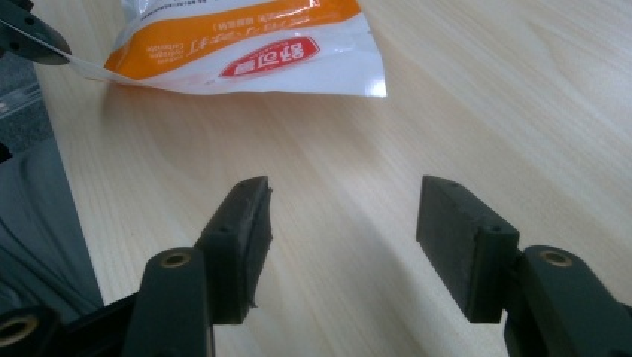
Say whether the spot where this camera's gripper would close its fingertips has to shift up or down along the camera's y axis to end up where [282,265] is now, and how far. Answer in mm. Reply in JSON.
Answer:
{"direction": "down", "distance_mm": 30}

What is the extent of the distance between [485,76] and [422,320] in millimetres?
128

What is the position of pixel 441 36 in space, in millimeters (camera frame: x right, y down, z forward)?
(74, -83, 188)

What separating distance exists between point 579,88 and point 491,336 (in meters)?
0.132

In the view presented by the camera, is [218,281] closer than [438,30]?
Yes

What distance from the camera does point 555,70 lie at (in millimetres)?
167

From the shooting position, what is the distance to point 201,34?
0.178 metres

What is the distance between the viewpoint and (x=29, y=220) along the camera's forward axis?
0.229 metres

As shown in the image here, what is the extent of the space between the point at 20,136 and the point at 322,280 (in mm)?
978

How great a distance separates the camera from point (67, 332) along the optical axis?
0.054m

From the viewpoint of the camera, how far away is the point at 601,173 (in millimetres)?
139

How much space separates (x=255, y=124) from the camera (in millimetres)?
172

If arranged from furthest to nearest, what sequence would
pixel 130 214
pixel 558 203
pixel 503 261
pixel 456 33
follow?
pixel 456 33
pixel 130 214
pixel 558 203
pixel 503 261

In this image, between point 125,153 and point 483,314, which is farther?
point 125,153

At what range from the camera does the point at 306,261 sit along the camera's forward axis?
0.135 m

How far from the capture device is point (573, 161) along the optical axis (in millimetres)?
143

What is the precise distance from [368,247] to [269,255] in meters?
0.042

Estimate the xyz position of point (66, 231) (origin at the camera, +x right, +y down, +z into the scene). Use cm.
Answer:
(-17.5, 3.7, 22.6)

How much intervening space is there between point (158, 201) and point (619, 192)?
20.4cm

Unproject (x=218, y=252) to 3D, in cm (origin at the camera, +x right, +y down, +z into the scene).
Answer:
(-2.0, 1.5, 6.8)

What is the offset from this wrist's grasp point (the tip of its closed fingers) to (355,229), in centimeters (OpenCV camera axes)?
(0.8, 1.6, 2.7)

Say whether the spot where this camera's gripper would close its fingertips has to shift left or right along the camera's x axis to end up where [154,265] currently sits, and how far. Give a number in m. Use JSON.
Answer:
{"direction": "left", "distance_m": 0.040}

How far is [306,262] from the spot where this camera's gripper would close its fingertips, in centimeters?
3.9

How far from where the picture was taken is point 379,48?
188mm

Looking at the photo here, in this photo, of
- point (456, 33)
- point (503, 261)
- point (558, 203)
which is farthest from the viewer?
point (456, 33)

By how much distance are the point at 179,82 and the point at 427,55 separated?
13.5 cm

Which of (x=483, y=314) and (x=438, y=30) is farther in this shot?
(x=438, y=30)
